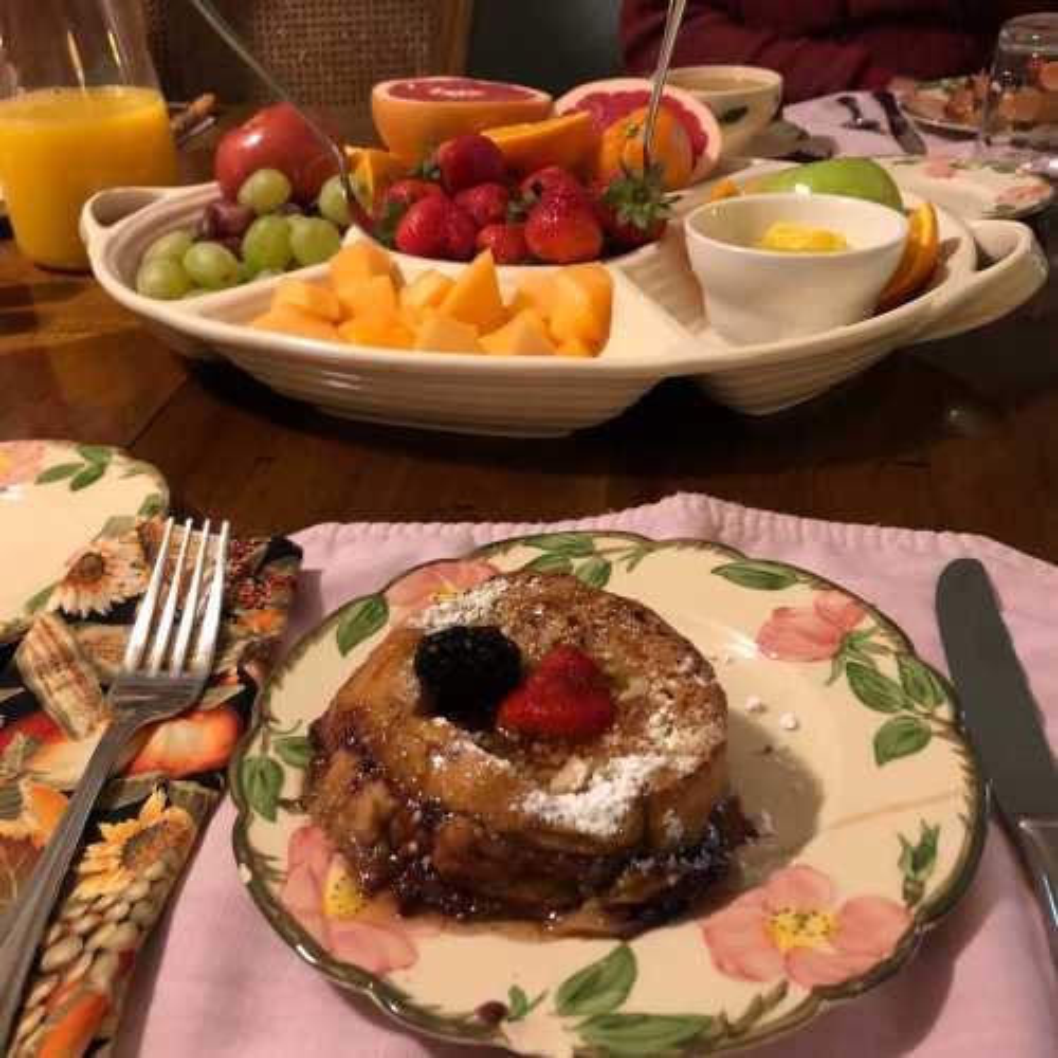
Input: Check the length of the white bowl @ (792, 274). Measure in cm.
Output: 9.5 cm
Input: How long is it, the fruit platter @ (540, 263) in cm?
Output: 46.0 cm
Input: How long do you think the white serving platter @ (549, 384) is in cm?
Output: 39.9 cm
